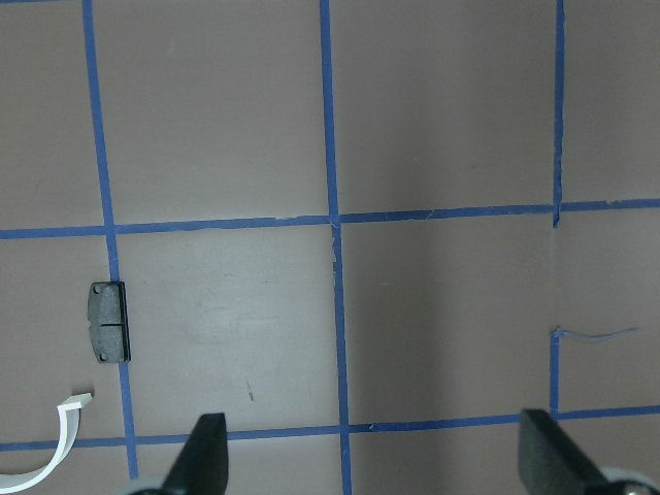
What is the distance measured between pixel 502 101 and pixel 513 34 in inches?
2.56

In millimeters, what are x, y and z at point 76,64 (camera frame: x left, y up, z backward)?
(258, 182, -474)

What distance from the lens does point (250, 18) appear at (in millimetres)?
471

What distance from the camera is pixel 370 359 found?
0.54 meters

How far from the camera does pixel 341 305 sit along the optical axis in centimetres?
52.7

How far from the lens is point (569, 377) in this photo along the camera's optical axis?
561 mm

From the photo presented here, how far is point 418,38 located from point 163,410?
19.01 inches

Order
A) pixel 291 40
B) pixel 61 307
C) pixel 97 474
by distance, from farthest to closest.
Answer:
1. pixel 97 474
2. pixel 61 307
3. pixel 291 40

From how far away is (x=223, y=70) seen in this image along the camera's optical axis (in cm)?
48.0

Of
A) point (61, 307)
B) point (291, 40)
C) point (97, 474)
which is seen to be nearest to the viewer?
point (291, 40)

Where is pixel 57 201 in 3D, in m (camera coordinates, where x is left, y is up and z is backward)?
(0.292, 0.049, -0.499)

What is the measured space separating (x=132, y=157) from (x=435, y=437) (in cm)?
45.7

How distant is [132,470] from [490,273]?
465mm

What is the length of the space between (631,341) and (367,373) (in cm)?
30.9

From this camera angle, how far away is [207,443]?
0.423 ft

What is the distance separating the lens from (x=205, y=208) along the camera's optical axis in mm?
507

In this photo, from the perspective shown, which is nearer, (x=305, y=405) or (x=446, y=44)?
(x=446, y=44)

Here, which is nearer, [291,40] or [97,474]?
[291,40]

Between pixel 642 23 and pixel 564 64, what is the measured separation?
8.8 cm

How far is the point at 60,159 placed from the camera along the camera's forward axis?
491mm

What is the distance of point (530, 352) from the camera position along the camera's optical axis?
21.85 inches

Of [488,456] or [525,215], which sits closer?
[525,215]

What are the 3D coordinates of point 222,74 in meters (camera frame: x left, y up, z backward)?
(0.116, 0.174, -0.481)
